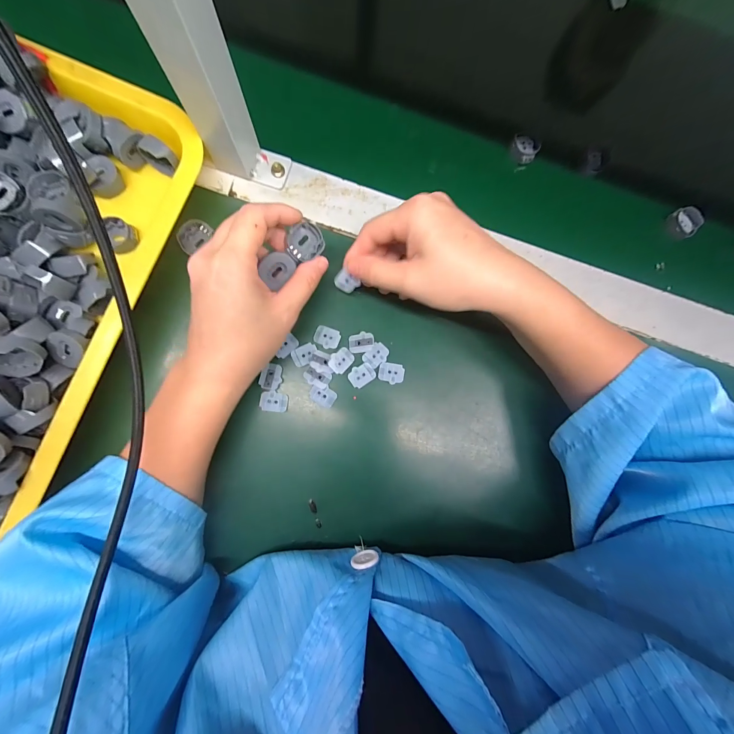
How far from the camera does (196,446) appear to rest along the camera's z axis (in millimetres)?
203

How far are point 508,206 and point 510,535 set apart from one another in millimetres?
369

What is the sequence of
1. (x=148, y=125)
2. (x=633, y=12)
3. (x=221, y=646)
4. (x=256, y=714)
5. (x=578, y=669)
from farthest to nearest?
(x=633, y=12)
(x=148, y=125)
(x=221, y=646)
(x=256, y=714)
(x=578, y=669)

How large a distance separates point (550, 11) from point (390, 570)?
1.41 metres

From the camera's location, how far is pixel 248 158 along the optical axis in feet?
0.86

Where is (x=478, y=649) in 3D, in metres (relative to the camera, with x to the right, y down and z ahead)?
(0.061, 0.155, 0.172)

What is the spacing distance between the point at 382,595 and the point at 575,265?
32.0cm

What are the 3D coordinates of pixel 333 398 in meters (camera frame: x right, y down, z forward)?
(-0.028, 0.026, 0.262)

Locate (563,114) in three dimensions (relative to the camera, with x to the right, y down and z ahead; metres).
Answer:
(0.539, -0.694, 0.865)

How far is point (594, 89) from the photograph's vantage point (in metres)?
0.78

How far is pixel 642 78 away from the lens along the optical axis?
2.251 ft

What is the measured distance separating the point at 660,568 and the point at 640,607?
25 millimetres

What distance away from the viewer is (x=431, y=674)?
0.16 metres

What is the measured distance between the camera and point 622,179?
78.2 cm

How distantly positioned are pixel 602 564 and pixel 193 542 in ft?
0.90

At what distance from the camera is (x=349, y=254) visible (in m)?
0.24

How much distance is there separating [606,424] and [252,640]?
0.27 metres

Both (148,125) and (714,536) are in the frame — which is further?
(148,125)

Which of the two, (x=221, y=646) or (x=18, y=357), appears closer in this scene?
(x=221, y=646)

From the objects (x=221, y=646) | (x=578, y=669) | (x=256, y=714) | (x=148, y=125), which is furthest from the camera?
(x=148, y=125)

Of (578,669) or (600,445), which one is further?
(600,445)

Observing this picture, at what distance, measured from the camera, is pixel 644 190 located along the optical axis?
0.73 meters

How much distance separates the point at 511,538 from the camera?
259 millimetres
